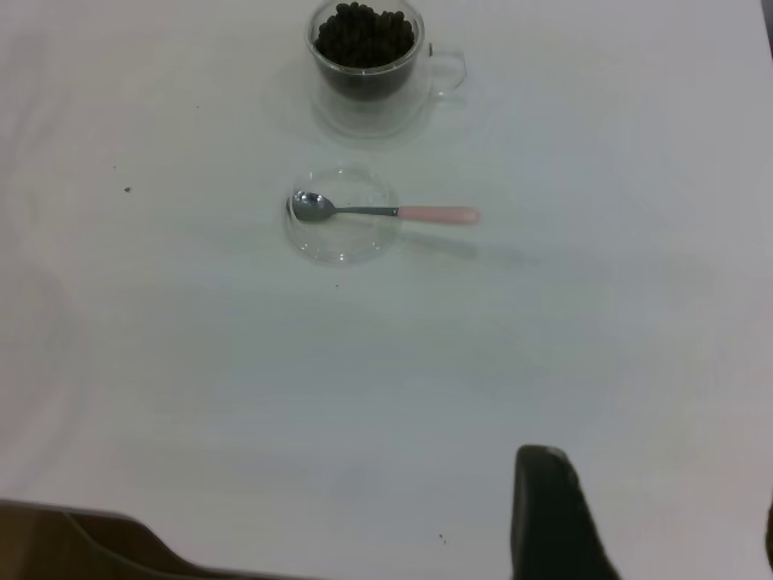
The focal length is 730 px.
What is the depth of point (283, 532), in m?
0.448
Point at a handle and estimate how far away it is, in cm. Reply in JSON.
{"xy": [460, 216], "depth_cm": 55.1}
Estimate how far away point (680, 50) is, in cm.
62.9
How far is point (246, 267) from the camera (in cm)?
53.5
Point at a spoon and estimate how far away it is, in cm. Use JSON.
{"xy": [309, 206], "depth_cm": 55.4}
